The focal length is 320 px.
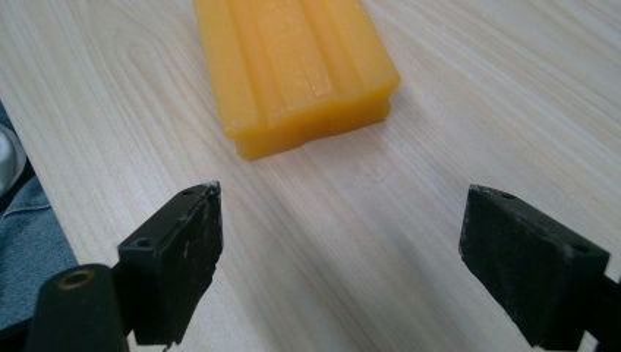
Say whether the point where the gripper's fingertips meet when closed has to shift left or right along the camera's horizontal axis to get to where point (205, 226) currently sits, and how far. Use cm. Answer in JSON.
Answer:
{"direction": "left", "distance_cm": 3.5}

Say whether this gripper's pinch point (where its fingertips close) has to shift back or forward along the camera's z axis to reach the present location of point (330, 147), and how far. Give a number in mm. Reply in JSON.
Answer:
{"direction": "forward", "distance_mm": 36}

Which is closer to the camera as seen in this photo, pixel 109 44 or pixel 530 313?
pixel 530 313

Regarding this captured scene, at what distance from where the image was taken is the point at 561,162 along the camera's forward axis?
0.454 feet

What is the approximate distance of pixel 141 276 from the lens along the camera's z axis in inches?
2.41

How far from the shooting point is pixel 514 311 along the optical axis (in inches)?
2.86

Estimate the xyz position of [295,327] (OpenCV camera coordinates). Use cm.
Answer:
(-0.6, 6.0, 12.5)

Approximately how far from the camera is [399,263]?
0.426 feet

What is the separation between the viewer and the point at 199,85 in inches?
6.49

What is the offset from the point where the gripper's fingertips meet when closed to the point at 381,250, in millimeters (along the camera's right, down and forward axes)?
(21, 24, 20)

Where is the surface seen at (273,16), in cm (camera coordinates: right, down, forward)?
(-1.6, -6.9, 13.8)

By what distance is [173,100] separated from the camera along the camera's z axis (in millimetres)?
163

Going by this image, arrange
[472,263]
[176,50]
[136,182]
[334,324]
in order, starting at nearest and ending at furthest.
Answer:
[472,263] → [334,324] → [136,182] → [176,50]

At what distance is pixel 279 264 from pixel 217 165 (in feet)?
0.179

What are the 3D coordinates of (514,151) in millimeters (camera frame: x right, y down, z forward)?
(92, -11, 141)

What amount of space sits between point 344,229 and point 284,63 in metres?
0.073

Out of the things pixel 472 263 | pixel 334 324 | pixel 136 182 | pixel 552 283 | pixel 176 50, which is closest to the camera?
pixel 552 283

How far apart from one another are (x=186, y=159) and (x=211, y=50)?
0.168 ft

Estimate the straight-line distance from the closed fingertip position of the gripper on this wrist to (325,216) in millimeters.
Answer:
28

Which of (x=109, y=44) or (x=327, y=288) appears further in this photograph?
(x=109, y=44)

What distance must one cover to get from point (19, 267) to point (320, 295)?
0.762ft

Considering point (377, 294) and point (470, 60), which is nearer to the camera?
point (377, 294)

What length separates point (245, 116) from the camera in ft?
0.401

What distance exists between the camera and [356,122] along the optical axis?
14.3cm

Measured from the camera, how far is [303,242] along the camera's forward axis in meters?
0.135

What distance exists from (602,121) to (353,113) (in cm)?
11.4
